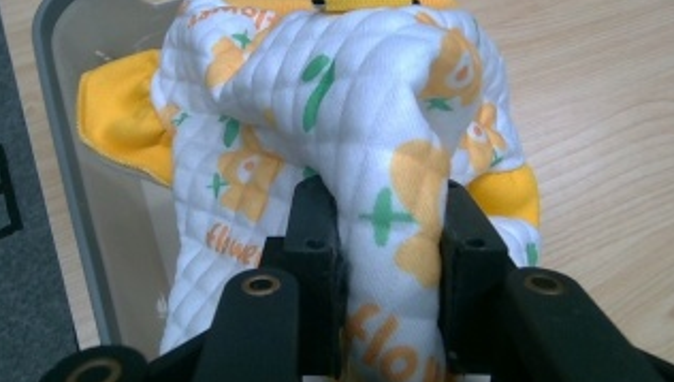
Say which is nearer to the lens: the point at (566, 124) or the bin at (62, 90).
The bin at (62, 90)
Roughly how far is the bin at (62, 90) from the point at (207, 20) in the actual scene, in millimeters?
140 millimeters
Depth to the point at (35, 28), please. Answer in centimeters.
24.1 centimeters
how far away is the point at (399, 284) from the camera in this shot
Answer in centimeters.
8.1 centimeters
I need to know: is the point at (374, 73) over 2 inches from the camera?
Yes
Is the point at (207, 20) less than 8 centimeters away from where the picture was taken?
No
